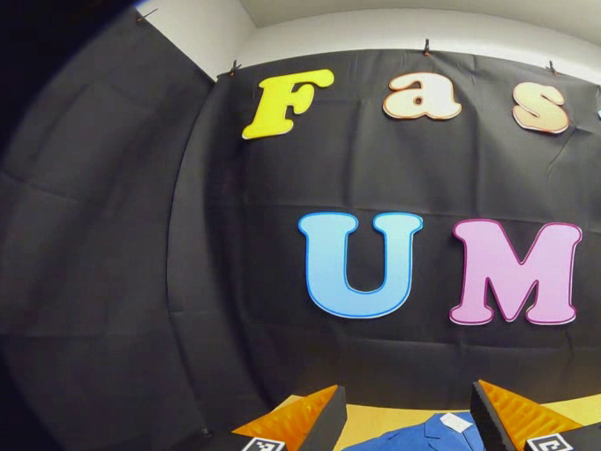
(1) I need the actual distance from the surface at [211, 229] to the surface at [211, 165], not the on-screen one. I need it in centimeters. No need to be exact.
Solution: They're about 24 cm apart.
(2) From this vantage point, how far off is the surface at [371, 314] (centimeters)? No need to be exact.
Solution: Approximately 67 cm.
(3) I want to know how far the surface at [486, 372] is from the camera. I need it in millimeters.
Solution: 528 mm or so.
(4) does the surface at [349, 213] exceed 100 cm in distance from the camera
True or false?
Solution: false
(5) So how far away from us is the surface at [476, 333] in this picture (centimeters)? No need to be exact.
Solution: About 56 cm from the camera.
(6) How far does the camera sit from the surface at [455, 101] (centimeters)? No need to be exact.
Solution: It's 67 cm away.
